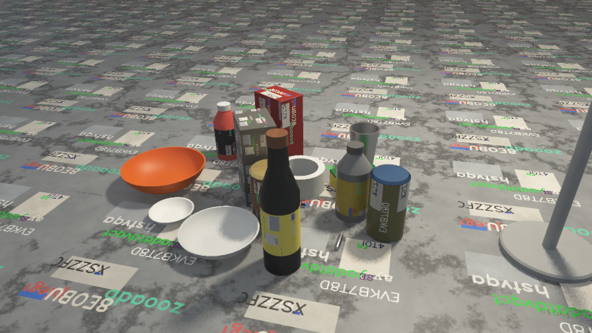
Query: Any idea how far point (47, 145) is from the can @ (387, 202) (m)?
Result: 0.905 metres
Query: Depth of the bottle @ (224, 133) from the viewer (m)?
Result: 0.949 metres
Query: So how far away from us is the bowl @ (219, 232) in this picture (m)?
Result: 0.738 metres
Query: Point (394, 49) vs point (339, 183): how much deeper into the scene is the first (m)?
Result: 1.175 metres
